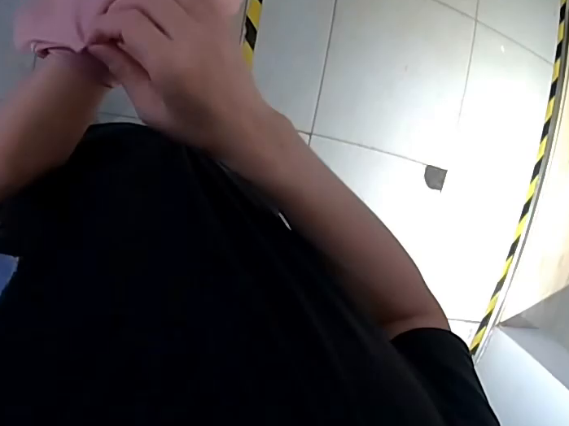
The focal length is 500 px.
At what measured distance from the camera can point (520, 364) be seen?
1368mm

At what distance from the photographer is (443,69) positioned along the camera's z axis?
5.429 feet

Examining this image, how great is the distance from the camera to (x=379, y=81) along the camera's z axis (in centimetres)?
157.2

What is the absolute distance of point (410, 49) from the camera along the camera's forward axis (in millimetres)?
1585

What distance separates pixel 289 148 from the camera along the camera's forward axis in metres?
0.383

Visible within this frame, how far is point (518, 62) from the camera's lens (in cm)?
186.3

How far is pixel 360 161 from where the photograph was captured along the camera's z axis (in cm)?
159.2

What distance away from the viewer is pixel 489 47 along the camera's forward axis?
1.763 meters

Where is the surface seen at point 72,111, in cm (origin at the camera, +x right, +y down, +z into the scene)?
(-16.7, -8.6, 37.5)

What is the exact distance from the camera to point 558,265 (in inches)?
76.35
